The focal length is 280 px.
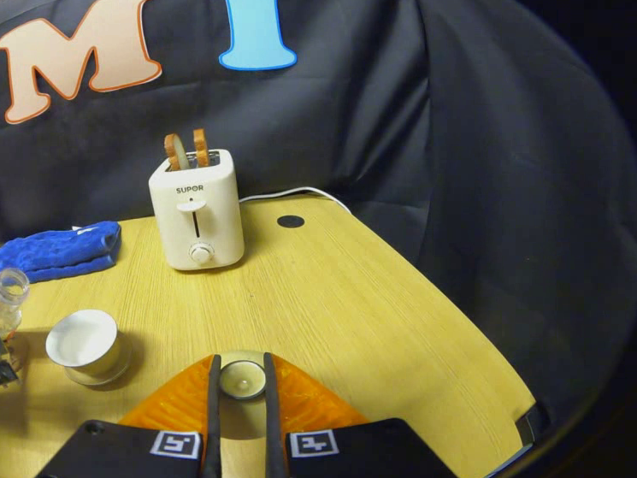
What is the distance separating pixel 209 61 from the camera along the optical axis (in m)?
0.437

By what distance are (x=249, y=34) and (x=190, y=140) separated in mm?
313

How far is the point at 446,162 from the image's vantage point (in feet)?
2.044

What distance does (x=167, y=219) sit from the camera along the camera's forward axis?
335mm

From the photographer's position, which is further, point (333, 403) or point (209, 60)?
point (209, 60)

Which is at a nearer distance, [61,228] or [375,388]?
[375,388]

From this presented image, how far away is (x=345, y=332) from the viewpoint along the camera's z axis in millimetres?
300

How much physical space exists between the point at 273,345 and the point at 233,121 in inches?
20.06

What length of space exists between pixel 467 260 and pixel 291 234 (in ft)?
1.541

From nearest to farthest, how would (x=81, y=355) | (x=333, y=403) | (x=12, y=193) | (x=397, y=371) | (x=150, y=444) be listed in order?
(x=150, y=444) → (x=333, y=403) → (x=81, y=355) → (x=397, y=371) → (x=12, y=193)

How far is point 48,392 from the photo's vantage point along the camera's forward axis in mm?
140

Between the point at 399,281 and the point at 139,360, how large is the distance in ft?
1.177

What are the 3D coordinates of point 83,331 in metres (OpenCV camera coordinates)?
(-0.236, 0.114, 0.192)

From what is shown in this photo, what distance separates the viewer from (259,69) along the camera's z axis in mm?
482

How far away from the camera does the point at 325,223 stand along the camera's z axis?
0.560 meters

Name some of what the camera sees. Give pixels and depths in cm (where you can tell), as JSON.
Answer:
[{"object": "folded cloth", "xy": [54, 252], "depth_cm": 34.0}, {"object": "toaster", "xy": [196, 209], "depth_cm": 31.7}, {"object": "table", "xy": [379, 329], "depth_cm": 30.5}, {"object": "small round teacup lid", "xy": [242, 379], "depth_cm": 11.9}, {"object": "water bottle", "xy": [4, 297]}]

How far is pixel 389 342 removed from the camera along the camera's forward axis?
0.286 meters

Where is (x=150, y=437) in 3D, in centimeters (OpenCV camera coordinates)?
(-4.6, 7.2, 5.2)
